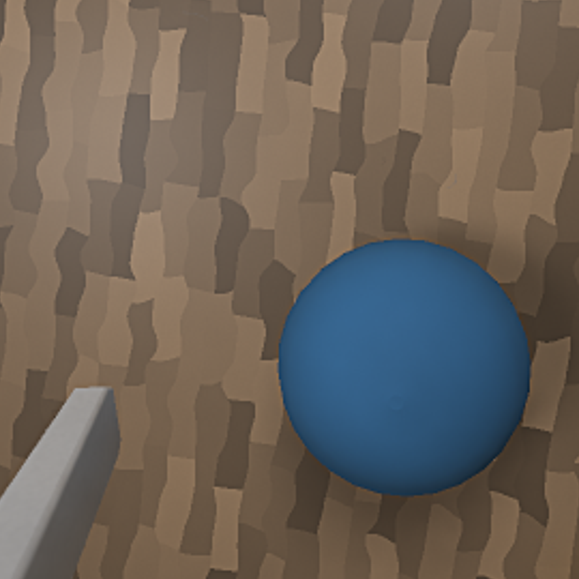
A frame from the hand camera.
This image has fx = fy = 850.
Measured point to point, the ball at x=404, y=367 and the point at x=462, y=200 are 7.5 cm apart.
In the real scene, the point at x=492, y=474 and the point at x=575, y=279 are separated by 6.5 cm, point to point.
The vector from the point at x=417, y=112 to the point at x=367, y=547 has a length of 13.7 cm.
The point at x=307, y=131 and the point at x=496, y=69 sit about 6.0 cm from each other.
